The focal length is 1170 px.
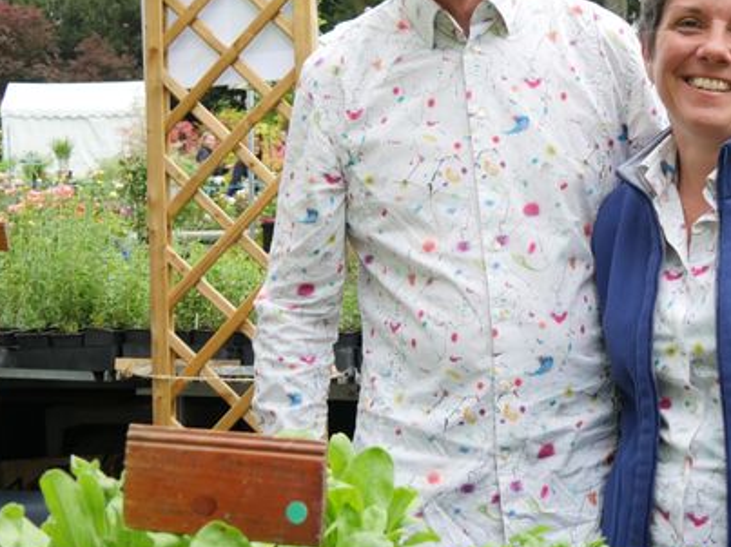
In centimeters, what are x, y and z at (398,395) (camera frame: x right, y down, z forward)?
(4, 15, 145)

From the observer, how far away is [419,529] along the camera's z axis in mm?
1031

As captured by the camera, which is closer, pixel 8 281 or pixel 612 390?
pixel 612 390

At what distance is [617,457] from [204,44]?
227 centimetres

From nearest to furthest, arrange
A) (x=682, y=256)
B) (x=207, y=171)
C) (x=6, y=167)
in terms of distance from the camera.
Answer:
(x=682, y=256)
(x=207, y=171)
(x=6, y=167)

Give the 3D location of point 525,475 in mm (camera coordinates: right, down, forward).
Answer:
(186, 235, 1370)

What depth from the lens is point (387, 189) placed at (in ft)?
4.75

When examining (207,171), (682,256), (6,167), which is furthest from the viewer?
(6,167)

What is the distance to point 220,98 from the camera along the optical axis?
15.6 metres

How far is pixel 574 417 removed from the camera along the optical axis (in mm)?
1375

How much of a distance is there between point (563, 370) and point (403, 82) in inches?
16.2

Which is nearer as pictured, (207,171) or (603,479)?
(603,479)

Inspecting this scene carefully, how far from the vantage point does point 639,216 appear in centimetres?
132

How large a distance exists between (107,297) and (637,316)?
269cm

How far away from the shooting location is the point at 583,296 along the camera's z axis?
1.39 meters

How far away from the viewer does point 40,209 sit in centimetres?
449

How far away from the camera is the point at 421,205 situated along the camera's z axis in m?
1.43

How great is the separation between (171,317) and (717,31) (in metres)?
2.38

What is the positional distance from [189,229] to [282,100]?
2761 mm

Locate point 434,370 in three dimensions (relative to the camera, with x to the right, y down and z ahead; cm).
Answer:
(8, 12, 142)

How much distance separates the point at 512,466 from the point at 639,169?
376mm

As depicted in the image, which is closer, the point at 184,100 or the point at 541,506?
the point at 541,506

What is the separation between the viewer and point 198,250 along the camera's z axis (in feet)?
14.3
